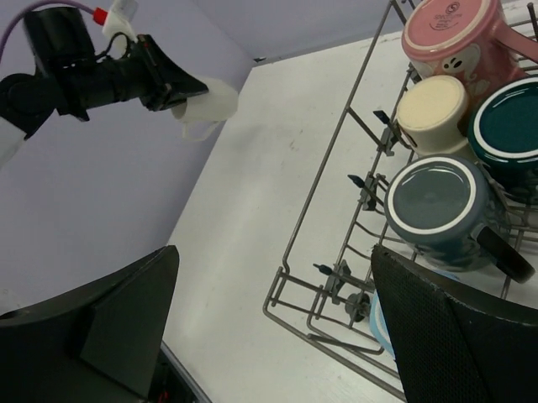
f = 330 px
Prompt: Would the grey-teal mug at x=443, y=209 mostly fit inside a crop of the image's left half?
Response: no

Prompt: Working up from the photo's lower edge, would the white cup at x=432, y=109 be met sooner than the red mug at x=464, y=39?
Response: yes

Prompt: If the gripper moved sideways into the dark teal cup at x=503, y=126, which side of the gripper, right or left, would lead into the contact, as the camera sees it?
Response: right

